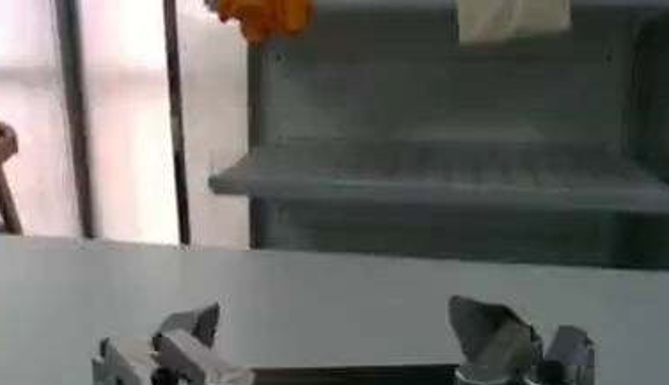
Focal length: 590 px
Q: the depth at the spot at (126, 75)?
A. 42 centimeters B. 88 centimeters C. 20 centimeters D. 185 centimeters
A: D
Q: Which of the spot at (440, 93) or the spot at (561, 167) is the shorter distance from the camera?
A. the spot at (440, 93) B. the spot at (561, 167)
A: B
Q: Tell me which of the spot at (604, 238) and the spot at (107, 153) is more distant from the lens.
A. the spot at (604, 238) B. the spot at (107, 153)
A: B
Q: hey which is further back, the spot at (286, 18) or the spot at (27, 188)
A. the spot at (27, 188) B. the spot at (286, 18)
A: A
